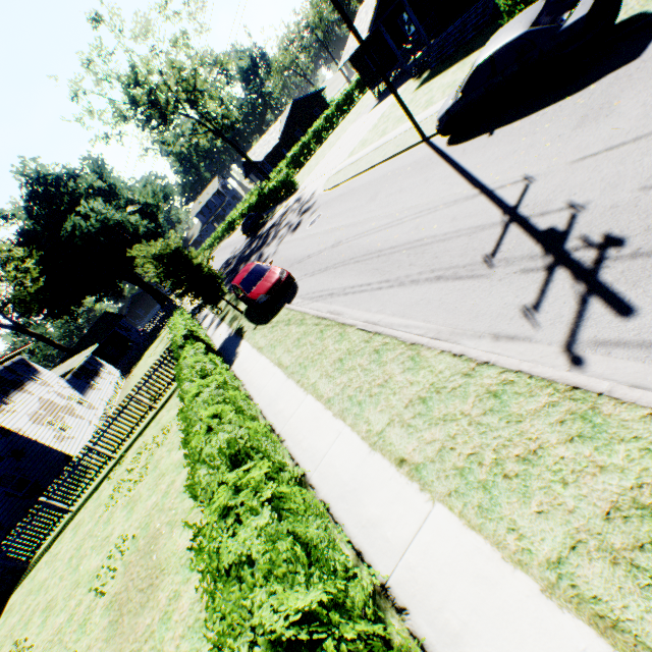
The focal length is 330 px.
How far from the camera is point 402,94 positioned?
24.2 m

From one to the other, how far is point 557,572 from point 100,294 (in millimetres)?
60531

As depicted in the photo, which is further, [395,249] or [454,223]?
[395,249]

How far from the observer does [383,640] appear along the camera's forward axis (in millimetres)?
3525

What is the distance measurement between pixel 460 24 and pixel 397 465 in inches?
1054

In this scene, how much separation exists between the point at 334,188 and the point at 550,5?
1351 cm

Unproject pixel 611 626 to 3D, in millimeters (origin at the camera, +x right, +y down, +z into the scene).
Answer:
(2152, 2259, 2455)

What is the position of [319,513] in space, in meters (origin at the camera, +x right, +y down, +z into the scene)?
(-0.09, 2.66, 4.62)

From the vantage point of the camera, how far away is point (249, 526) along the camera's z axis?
3.48m

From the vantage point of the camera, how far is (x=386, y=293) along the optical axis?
26.3 ft

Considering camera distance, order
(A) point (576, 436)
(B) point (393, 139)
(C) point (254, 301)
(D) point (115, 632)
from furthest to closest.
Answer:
(B) point (393, 139)
(C) point (254, 301)
(D) point (115, 632)
(A) point (576, 436)

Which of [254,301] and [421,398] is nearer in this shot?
[421,398]

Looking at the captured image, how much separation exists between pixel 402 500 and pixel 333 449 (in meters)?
1.75

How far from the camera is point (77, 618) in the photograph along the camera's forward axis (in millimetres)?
8898

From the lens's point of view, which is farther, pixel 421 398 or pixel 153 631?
pixel 153 631

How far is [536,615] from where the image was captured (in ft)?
9.09

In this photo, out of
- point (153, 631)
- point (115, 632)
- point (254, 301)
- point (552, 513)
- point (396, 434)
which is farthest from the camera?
point (254, 301)

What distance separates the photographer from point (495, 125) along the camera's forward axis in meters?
9.57

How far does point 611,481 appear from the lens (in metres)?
2.95

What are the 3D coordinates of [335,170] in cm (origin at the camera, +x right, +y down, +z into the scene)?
(70, -1131, 2373)

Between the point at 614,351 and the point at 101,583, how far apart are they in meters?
13.1

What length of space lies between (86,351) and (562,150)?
4170cm

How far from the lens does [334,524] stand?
478 centimetres
